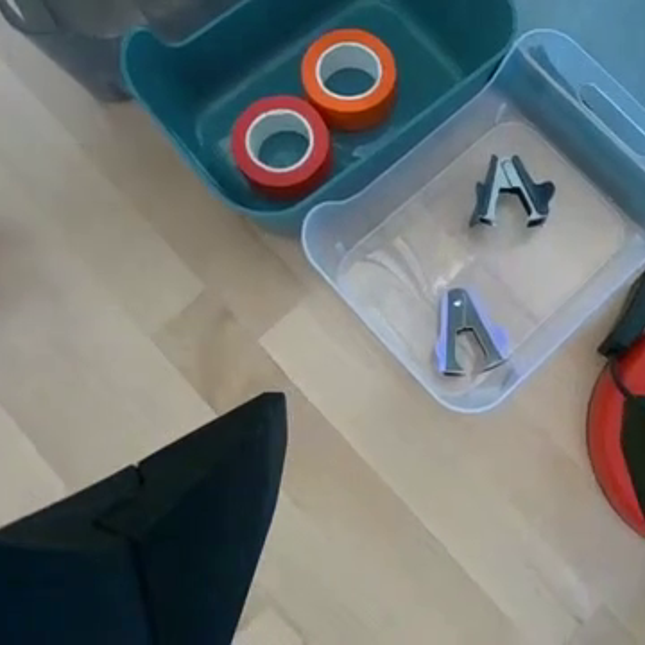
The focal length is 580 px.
If you guide a person sharing the camera's view toward the teal bin @ (199, 77) by clock directions, with 12 straight ahead, is it closer to 3 o'clock or 9 o'clock?
=> 9 o'clock
Quick one, camera's view: which side of the orange tape roll @ (346, 51) is farther from the gripper, left or right?
=> left
If the teal bin @ (199, 77) slid sideways at a constant speed, which way, left or right, would get it out of the photo later?
=> right
